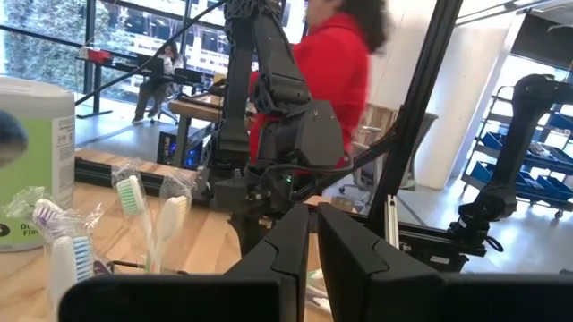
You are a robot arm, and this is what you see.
Is the separation between the toothbrush located at <172, 216> and the tool tip below 28 centimeters? Write 1 for yes and 0 for no. 1
